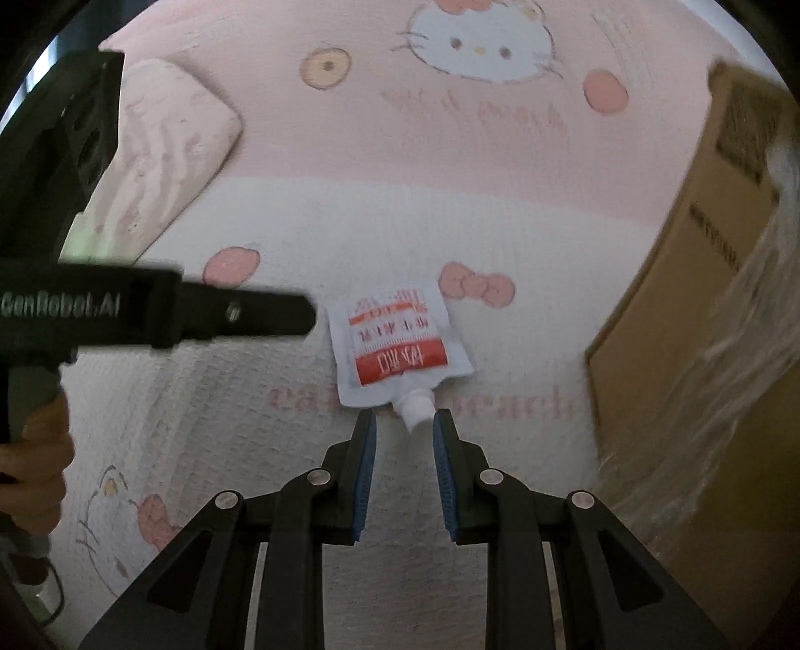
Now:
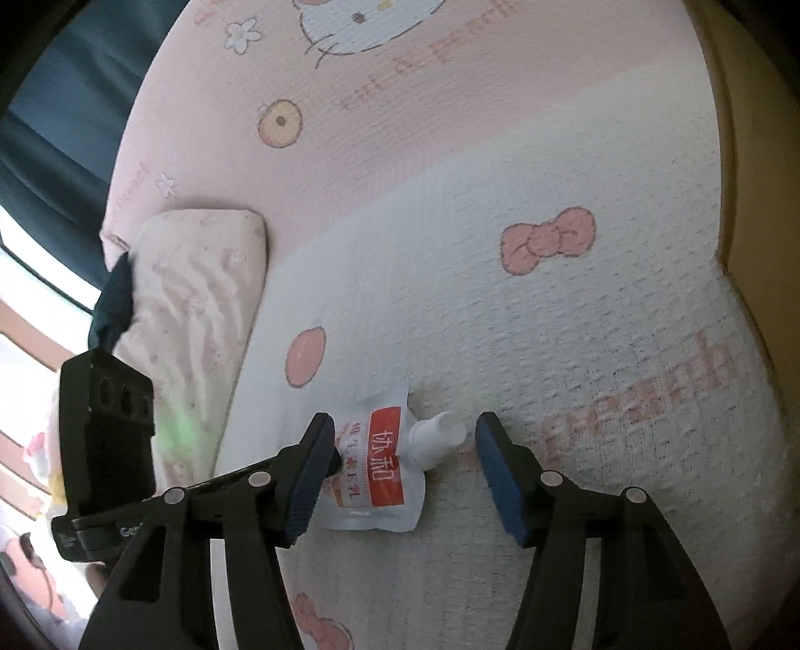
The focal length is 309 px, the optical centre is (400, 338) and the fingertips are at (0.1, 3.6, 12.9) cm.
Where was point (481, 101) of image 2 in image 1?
[481, 165]
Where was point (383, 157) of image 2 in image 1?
[381, 153]
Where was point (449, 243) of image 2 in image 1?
[399, 247]
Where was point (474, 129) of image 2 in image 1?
[463, 181]
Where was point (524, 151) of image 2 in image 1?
[488, 217]
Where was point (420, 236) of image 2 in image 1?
[380, 230]
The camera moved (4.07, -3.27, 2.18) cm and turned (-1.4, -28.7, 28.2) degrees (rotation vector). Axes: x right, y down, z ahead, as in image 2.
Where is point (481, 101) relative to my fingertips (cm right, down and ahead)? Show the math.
Same point in image 1: (481, 165)
Lens distortion: too large to triangulate
Estimated depth ≈ 20.5 cm
Right of the camera ≈ 7.1 cm
Down from the camera ≈ -20.8 cm
Offset = (right, down, depth) − fingertips = (7.1, -20.8, 20.5) − (0.1, 3.6, 12.9) = (7.0, -24.4, 7.6) cm
If I closed now, would that point be between the fingertips? no
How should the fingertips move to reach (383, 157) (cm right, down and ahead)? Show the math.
Same point in image 1: (381, 153)
Lens distortion: too large to triangulate
Estimated depth ≈ 27.6 cm
Right of the camera ≈ -1.8 cm
Down from the camera ≈ -18.4 cm
Offset = (right, down, depth) − fingertips = (-1.8, -18.4, 27.6) − (0.1, 3.6, 12.9) = (-1.9, -22.0, 14.7) cm
If I closed now, would that point be between the fingertips? no
